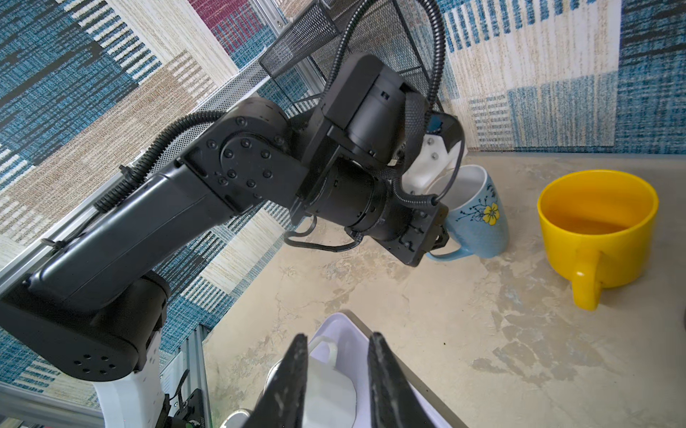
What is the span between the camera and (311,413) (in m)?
0.284

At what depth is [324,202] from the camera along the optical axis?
0.198 m

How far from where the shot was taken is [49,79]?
18.61 inches

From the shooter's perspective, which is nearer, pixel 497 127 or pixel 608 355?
pixel 608 355

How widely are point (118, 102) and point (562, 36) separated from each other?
82.7 centimetres

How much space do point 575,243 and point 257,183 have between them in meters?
0.296

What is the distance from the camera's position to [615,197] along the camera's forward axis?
25.4cm

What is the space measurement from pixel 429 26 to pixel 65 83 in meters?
0.730

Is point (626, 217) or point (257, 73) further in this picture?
point (257, 73)

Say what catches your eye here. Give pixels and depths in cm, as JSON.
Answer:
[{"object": "mottled beige table", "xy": [445, 315], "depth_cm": 35.1}, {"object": "pale-blue ceramic mug", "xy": [479, 222], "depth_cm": 29.1}]

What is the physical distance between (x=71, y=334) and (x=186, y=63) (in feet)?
1.986

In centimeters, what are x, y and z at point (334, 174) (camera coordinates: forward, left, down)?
(19.4, 0.7, -3.0)

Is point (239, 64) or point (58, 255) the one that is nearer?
point (58, 255)

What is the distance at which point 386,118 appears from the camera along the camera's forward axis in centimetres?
17.8

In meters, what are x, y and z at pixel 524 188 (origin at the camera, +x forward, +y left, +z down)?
(0.406, -0.298, -0.039)

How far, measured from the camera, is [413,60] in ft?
1.624

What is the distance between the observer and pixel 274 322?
1.797ft

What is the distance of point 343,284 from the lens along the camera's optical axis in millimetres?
503
